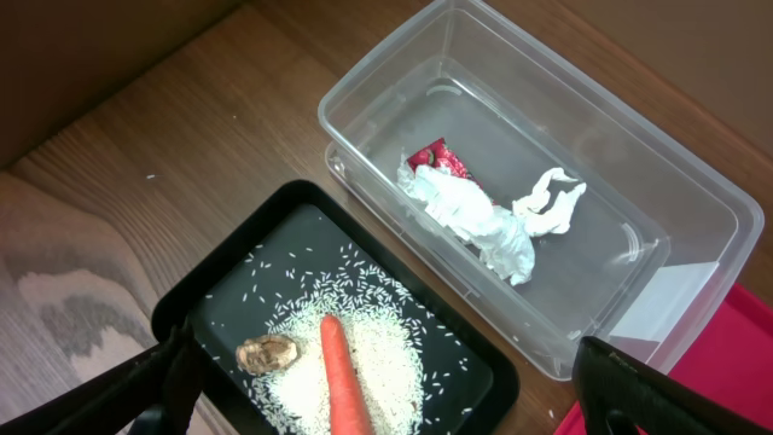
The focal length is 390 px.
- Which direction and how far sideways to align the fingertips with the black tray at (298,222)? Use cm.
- left by 8.8 centimetres
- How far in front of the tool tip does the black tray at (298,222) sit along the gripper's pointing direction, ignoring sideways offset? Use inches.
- 10.9 inches
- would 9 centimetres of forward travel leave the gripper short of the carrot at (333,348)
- yep
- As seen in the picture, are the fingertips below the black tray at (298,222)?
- yep
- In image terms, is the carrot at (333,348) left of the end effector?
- yep
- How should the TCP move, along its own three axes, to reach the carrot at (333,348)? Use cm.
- left by 4.5 centimetres / down by 17.6 centimetres / forward by 18.2 centimetres
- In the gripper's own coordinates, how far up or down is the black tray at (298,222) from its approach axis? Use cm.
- down by 10.4 centimetres
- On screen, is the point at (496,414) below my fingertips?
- yep
